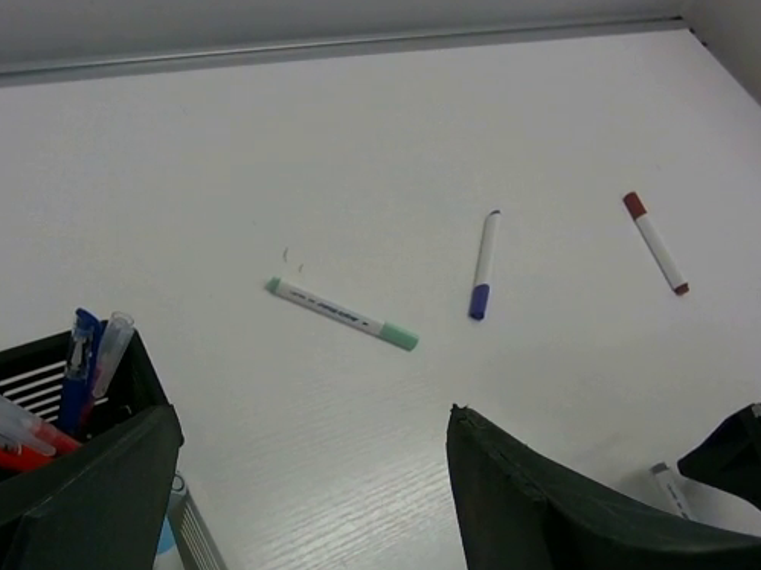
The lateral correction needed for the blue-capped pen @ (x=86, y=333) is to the left.
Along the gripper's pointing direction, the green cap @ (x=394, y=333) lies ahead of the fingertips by 22.4 cm.
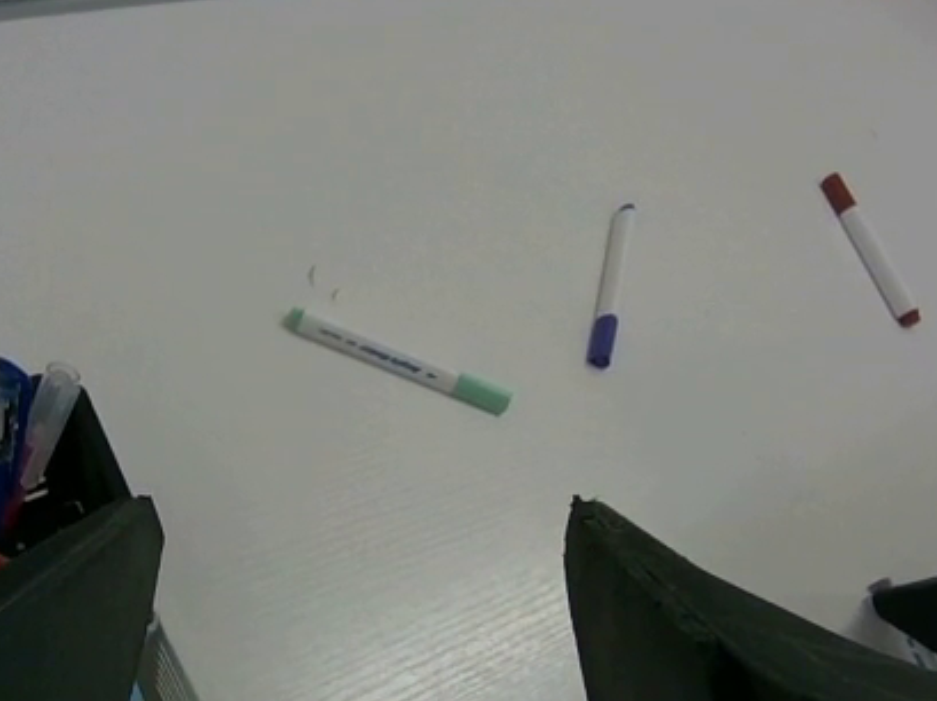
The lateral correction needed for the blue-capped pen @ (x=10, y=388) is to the left.
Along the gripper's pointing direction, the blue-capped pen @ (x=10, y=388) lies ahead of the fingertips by 11.0 cm.
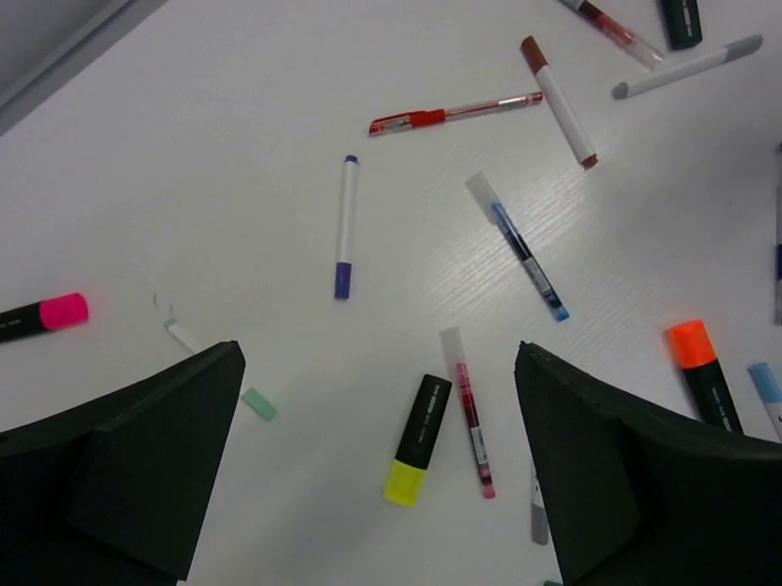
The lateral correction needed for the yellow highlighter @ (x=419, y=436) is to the right.
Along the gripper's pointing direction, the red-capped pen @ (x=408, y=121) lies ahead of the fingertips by 29.4 cm.
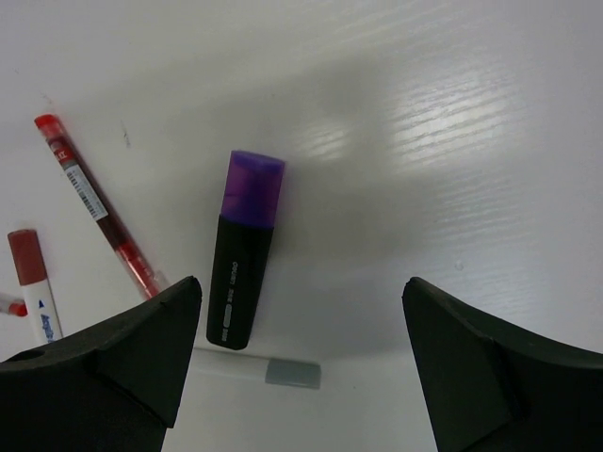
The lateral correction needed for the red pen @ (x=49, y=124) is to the left.
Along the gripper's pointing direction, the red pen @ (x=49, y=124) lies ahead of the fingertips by 8.2 cm.
